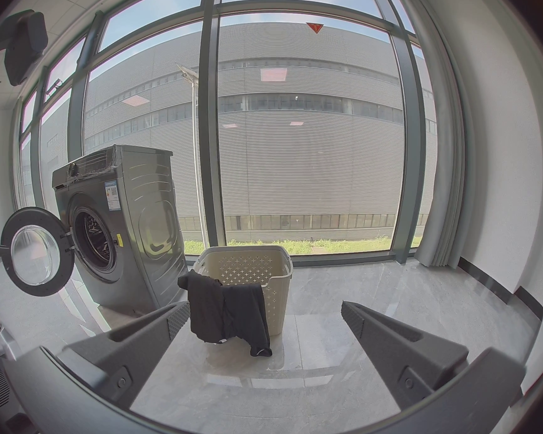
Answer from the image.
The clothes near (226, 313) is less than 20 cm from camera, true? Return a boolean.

false

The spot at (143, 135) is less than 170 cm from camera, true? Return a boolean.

true

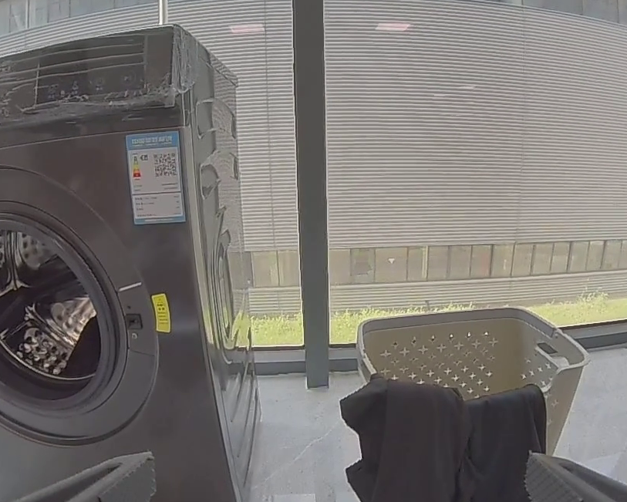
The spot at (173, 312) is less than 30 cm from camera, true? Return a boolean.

false

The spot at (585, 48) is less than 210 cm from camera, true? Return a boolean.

true

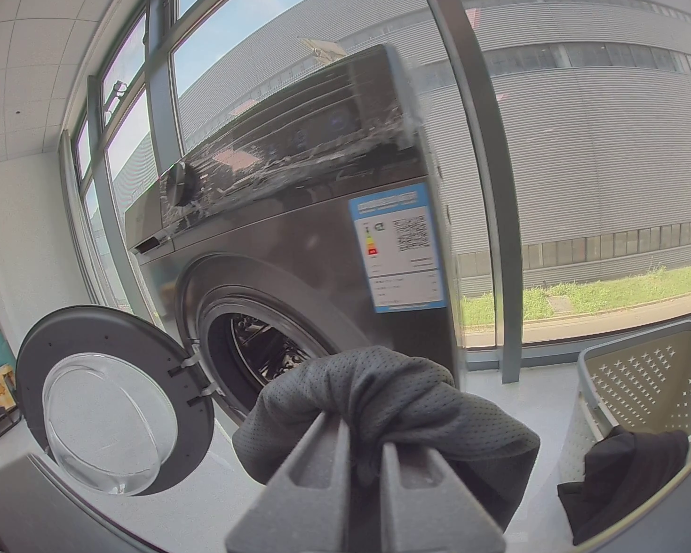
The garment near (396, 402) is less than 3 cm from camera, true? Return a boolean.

false

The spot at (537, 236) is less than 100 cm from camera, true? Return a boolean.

true

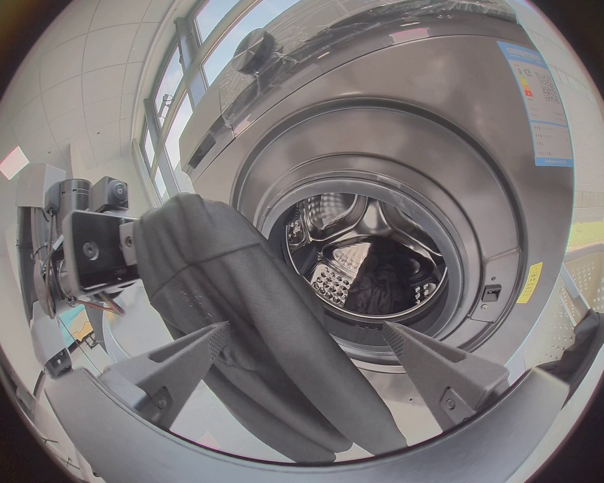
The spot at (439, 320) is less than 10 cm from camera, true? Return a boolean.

false

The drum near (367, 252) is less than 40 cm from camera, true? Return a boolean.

false

